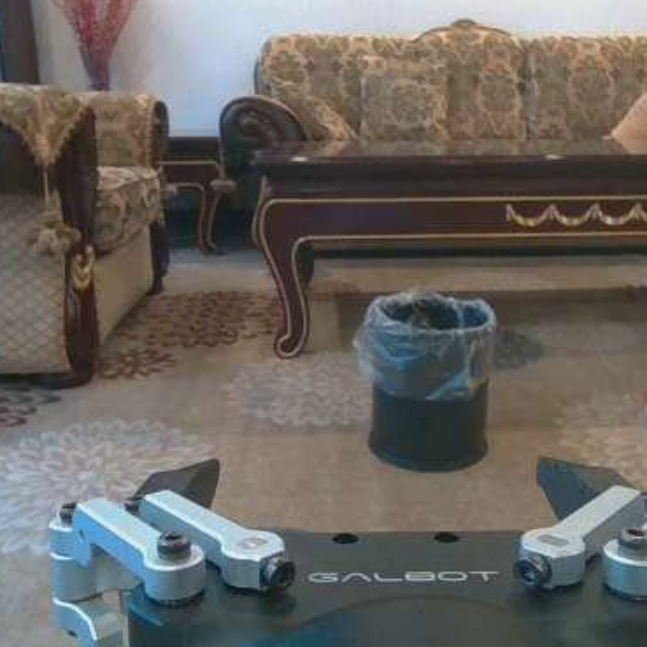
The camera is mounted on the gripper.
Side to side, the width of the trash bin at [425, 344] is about 20 cm.
